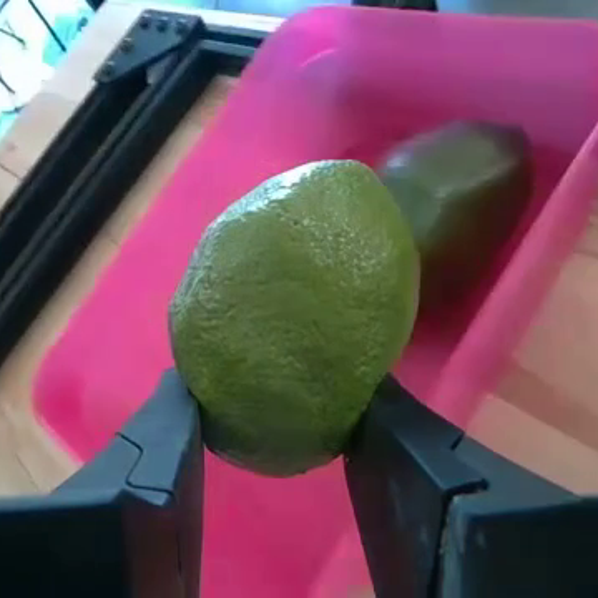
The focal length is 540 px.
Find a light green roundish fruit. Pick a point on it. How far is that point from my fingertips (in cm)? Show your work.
Where the fingertips would meet: pixel (289, 392), depth ≈ 10.9 cm
Light green roundish fruit: pixel (291, 313), depth ≈ 8.2 cm
Ahead = object depth − fingertip depth = 8.2 − 10.9 = -2.7 cm
Right of the fingertips ≈ -0.2 cm
Down from the fingertips ≈ -1.7 cm
Distance = √(ahead² + right² + down²) = √((-2.7)² + (-0.2)² + (-1.7)²) = 3.2 cm
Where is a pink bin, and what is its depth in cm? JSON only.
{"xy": [362, 75], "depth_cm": 22.6}
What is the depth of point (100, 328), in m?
0.197
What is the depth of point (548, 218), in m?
0.130
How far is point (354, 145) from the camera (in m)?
0.246
